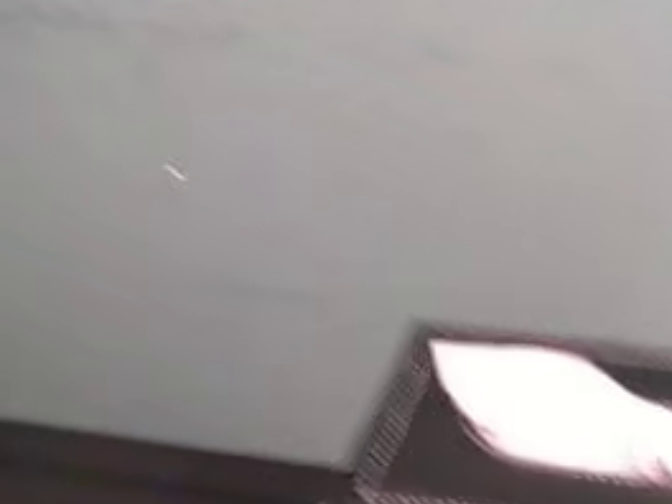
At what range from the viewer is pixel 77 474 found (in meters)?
0.466

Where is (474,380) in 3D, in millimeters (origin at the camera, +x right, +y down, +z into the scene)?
(46, 43, 328)

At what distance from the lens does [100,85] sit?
2.341 ft

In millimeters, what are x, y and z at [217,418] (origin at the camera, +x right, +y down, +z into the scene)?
(-96, 135, 803)

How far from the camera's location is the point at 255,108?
27.08 inches

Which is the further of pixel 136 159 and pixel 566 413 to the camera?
pixel 136 159

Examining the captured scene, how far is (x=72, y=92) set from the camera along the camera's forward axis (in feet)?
2.372

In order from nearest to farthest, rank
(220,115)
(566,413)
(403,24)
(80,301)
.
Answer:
(566,413) < (403,24) < (220,115) < (80,301)

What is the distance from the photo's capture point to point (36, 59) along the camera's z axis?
0.720 meters

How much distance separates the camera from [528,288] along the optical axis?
0.683 metres

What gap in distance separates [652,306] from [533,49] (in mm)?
187

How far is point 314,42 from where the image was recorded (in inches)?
25.95

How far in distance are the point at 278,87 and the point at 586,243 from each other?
0.227 metres

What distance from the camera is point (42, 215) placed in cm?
77.1

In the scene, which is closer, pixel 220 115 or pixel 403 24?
pixel 403 24

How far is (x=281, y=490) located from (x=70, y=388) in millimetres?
430

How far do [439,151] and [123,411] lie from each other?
354 mm

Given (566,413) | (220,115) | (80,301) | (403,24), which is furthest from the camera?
(80,301)

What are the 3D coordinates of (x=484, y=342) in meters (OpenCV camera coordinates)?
(0.055, 0.034, 0.367)

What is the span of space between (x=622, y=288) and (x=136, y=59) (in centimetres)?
36.2

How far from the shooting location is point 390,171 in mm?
679

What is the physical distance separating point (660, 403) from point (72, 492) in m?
0.266
